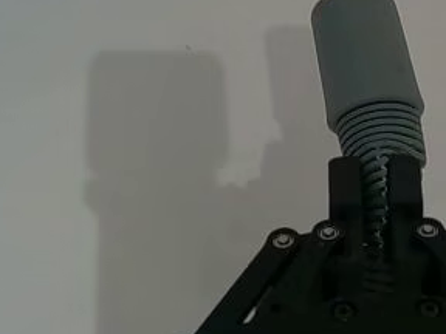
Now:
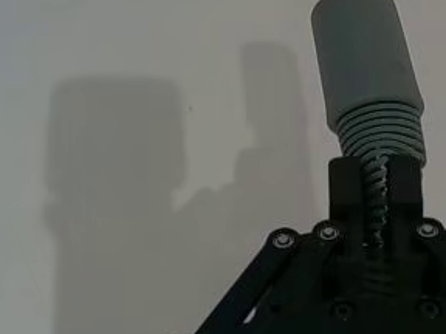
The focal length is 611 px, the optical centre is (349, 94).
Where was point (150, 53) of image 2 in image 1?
[142, 15]
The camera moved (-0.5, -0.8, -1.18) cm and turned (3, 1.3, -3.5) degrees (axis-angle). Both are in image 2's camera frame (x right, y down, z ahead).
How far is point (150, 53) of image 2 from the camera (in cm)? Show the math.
Same point in image 1: (142, 15)
Lens distortion: small
Corrected for the turn = (142, 15) rotated by (-3, -1.3, 3.5) degrees = (132, 34)
Parallax in y = 34 − 53 = -19 px
Pixels from centre = 34 − 94 = -60 px
Depth = (focal length × move down − pixels from centre × move ahead) / parallax = (611 × (-0.8) − (-60) × (-1.18)) / (-19) = (-488.8 − 70.8) / (-19) = -559.6 / (-19) = 29.5 cm
